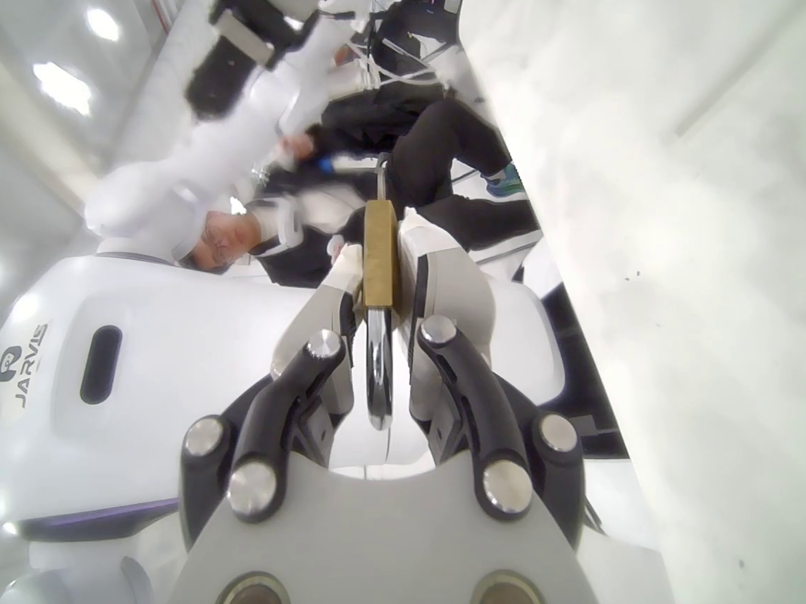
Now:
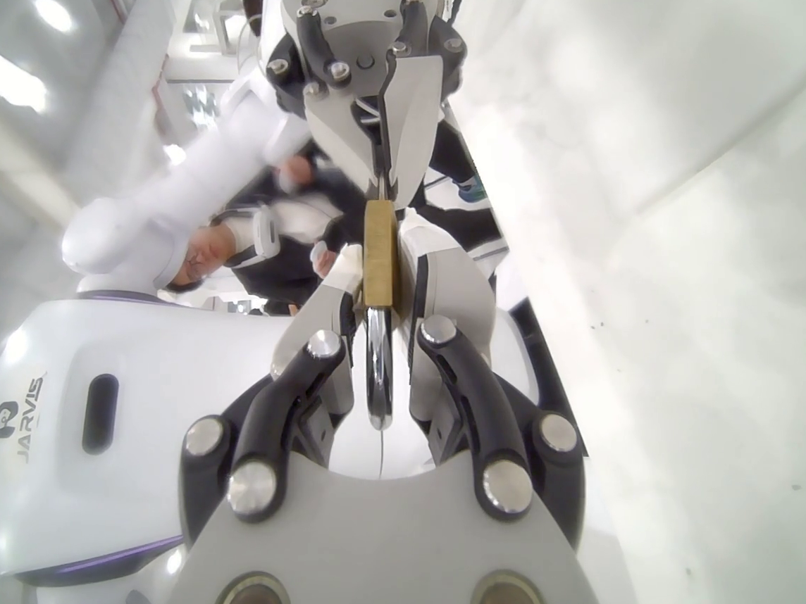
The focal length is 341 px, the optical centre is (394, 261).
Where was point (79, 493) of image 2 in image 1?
[75, 442]
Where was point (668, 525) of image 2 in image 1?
[721, 505]
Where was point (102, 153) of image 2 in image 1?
[145, 155]
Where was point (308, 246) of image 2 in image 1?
[329, 237]
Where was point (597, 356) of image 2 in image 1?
[633, 311]
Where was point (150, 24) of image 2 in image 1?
[192, 33]
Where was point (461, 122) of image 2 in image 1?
[484, 85]
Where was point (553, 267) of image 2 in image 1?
[583, 218]
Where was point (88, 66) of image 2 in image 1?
[134, 73]
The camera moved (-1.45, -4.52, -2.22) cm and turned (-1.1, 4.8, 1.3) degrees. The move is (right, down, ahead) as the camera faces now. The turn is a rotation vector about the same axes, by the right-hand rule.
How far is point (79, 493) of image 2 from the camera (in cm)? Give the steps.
Same point in image 1: (75, 442)
Lens distortion: too large to triangulate
Estimated depth ≈ 26.0 cm
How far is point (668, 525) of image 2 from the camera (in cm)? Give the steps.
Same point in image 1: (721, 505)
Lens distortion: too large to triangulate
Estimated depth ≈ 19.1 cm
